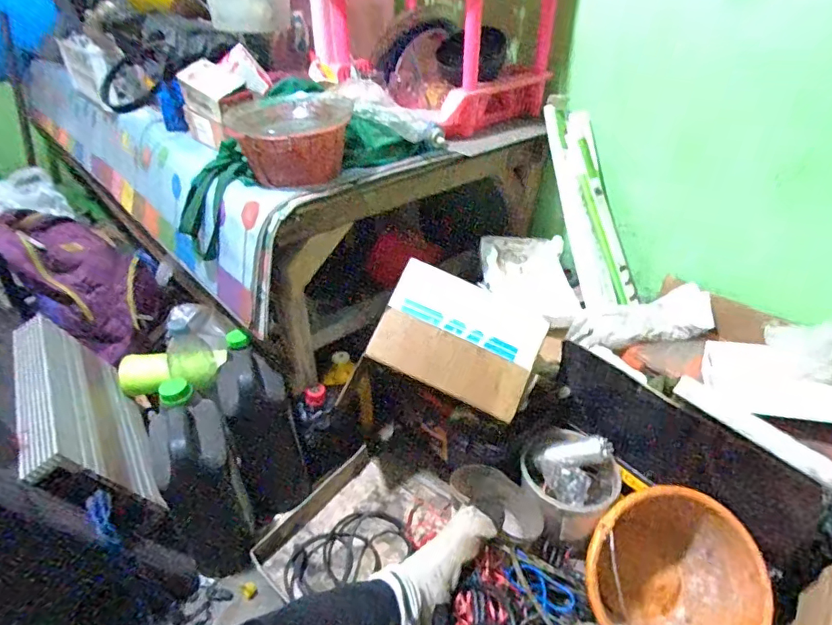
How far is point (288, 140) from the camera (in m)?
0.775
